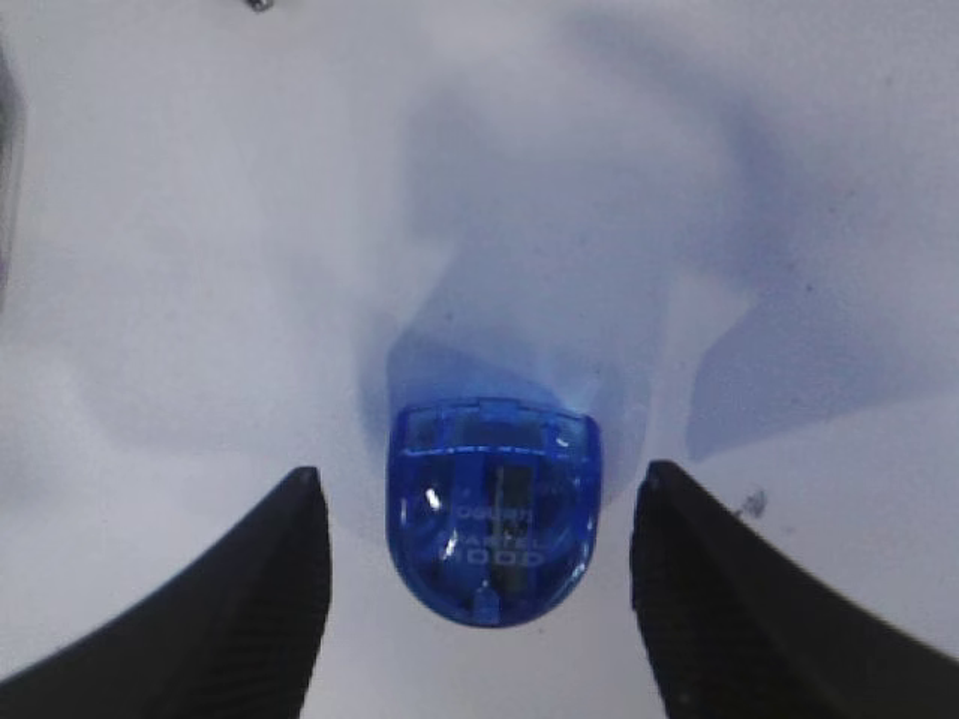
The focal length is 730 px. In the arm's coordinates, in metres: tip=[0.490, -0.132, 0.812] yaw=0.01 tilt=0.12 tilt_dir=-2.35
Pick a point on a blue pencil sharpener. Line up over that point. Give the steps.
Blue pencil sharpener: at (493, 511)
Where the gripper would land: (475, 478)
Error right in the image ~ 0.003 m
Error up in the image ~ -0.005 m
Image right, in the arm's axes = (cos(yaw), sin(yaw)) = (cos(0.01), sin(0.01)) = (1.000, 0.010)
Image up, in the arm's axes = (-sin(yaw), cos(yaw)) = (-0.010, 1.000)
Move = error right * image right + error up * image up = 0.003 * (1.000, 0.010) + (-0.005) * (-0.010, 1.000) = (0.003, -0.005) m
Target = tip + move = (0.490, -0.132) + (0.003, -0.005) = (0.493, -0.137) m
Distance to move = sqrt(0.003**2 + (-0.005)**2) = 0.006 m
Lined up before the move (within 0.02 m)? 0.006 < 0.02, so yes
